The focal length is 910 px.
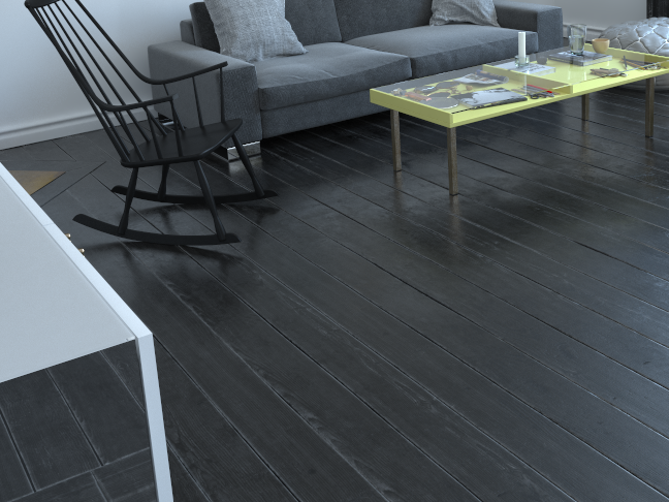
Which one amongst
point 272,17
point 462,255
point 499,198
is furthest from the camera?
point 272,17

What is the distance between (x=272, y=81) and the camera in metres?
4.66

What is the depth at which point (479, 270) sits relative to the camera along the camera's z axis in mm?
3320

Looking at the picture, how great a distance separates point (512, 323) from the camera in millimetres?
2958

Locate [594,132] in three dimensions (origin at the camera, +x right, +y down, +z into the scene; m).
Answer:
(1.34, -0.61, 4.71)

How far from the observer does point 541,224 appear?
144 inches

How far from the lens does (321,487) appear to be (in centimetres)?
230

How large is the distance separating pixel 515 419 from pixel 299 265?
1.19m

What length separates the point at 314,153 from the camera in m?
4.69

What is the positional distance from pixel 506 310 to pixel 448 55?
8.10 feet

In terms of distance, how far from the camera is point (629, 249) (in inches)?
134

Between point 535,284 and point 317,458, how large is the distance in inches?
45.1

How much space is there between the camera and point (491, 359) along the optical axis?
2.77 metres

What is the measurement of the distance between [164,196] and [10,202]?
19.1 ft

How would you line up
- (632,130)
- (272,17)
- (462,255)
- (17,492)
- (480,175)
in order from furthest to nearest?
(272,17) → (632,130) → (480,175) → (462,255) → (17,492)

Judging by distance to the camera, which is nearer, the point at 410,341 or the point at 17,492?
the point at 17,492

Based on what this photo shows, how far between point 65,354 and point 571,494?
6.96 m

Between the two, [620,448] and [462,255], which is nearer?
[620,448]

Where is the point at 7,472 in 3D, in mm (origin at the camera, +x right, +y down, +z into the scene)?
(-494, 329, 1436)

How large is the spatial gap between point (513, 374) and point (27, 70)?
356cm

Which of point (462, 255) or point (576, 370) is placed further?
point (462, 255)

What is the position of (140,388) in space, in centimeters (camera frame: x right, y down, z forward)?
(-31, 22, 151)

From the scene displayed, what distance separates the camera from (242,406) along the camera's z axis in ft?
8.63
